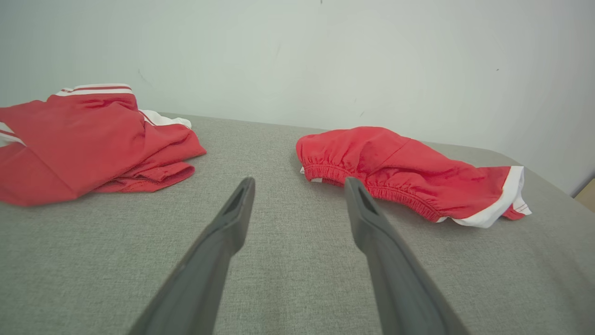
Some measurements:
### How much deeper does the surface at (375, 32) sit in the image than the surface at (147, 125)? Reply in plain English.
The gap is 267 millimeters.

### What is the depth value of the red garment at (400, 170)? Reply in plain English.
Maybe 275 millimeters.

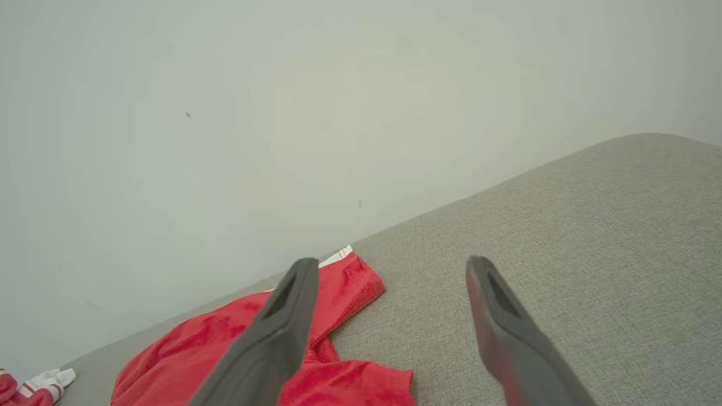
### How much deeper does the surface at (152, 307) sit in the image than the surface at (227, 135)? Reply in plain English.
The gap is 127 millimeters.

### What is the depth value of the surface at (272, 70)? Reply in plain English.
Maybe 577 millimeters.

